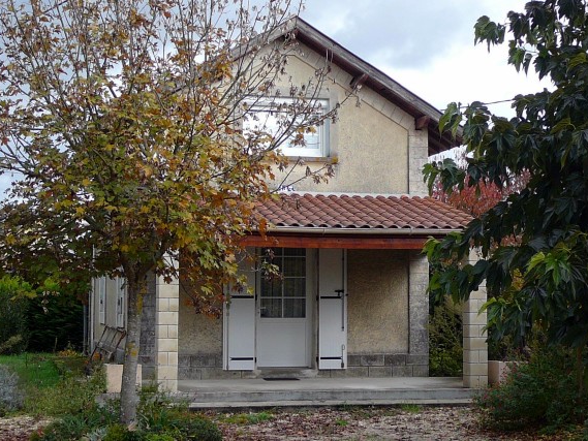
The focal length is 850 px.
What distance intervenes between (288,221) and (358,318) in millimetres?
2912

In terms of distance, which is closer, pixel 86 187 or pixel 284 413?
pixel 86 187

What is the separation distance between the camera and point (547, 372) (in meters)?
10.8

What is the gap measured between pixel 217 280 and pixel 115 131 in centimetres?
202

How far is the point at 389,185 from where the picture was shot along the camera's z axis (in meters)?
15.0

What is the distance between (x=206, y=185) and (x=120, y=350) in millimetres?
7781

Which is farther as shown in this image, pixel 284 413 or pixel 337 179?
pixel 337 179

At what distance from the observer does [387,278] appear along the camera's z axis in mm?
15156

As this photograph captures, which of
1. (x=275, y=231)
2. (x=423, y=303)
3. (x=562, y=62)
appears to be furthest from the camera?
(x=423, y=303)

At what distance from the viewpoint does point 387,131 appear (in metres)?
15.0

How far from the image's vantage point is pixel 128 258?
871cm

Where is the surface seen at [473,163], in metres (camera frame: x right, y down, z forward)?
(1.43, -0.45, 6.80)

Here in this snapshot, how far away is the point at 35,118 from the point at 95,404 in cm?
329

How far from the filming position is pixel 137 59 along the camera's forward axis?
8666 mm

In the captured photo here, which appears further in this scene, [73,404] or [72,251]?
[73,404]

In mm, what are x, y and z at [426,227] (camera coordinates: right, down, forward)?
(2046, 112, 13238)

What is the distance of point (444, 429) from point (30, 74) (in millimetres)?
6788

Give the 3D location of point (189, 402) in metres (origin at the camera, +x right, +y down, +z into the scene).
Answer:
(-1.30, 2.26, 10.59)

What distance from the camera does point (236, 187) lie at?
28.0ft

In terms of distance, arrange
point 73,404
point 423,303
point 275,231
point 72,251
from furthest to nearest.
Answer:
1. point 423,303
2. point 275,231
3. point 73,404
4. point 72,251

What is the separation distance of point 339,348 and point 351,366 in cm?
41

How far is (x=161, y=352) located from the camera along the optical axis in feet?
40.6

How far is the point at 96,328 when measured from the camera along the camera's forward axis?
20177 millimetres
